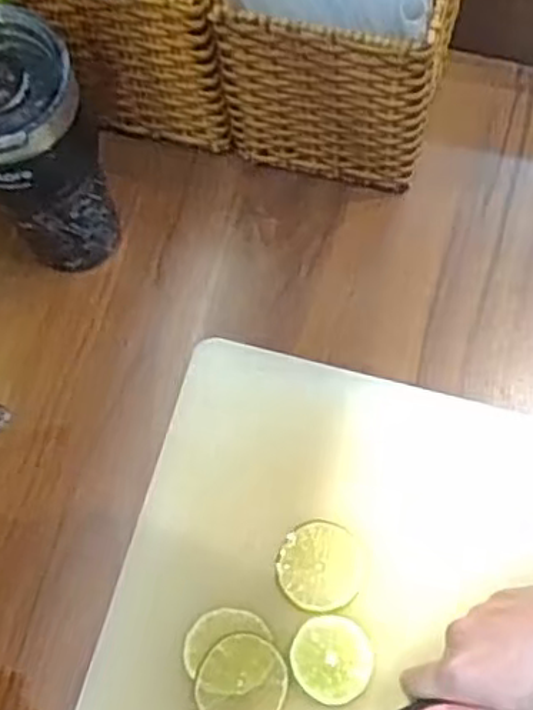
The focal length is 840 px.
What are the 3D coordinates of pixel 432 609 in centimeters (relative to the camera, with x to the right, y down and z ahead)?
(9.4, 14.5, 46.5)

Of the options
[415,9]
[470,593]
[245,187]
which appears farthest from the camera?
[245,187]

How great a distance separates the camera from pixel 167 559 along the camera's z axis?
1.622 ft

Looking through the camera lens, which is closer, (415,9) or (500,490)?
(415,9)

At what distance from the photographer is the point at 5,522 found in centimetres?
51.5

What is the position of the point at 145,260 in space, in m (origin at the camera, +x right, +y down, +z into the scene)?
(-0.079, -0.061, 0.565)

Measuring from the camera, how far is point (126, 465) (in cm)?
53.3

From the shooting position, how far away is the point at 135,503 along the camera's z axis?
525mm

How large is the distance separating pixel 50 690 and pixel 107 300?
24.2cm

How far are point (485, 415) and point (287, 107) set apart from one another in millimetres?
224

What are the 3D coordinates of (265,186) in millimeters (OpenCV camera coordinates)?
(0, -113, 583)

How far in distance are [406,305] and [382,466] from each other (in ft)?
0.38

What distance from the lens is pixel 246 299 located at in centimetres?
55.9

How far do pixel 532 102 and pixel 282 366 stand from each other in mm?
265

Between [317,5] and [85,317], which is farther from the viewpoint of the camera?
[85,317]

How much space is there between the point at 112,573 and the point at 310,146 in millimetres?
298

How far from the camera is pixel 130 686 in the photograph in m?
0.47

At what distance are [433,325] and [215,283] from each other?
0.15m

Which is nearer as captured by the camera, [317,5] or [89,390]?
[317,5]

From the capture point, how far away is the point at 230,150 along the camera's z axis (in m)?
0.59

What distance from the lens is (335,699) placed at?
45.3 centimetres

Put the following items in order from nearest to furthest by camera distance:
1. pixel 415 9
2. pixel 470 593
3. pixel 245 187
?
1. pixel 415 9
2. pixel 470 593
3. pixel 245 187

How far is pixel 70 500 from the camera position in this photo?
0.52 metres
